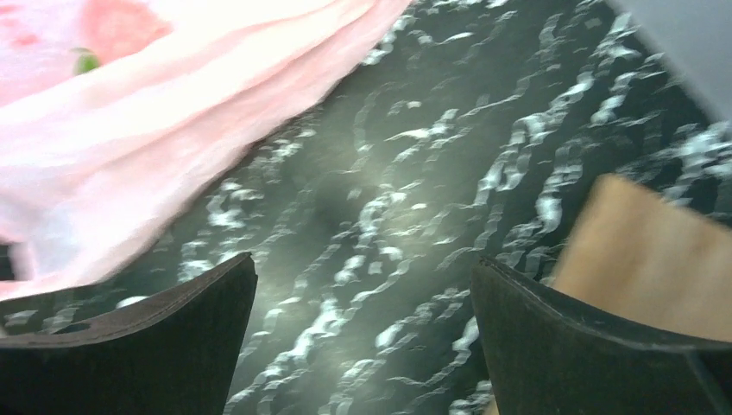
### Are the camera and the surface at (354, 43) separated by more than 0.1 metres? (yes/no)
yes

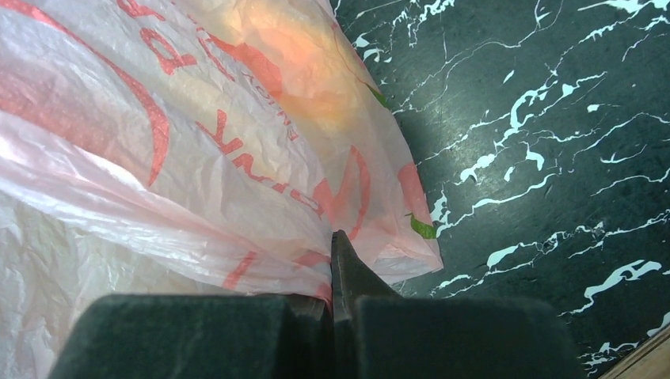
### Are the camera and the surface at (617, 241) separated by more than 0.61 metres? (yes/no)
no

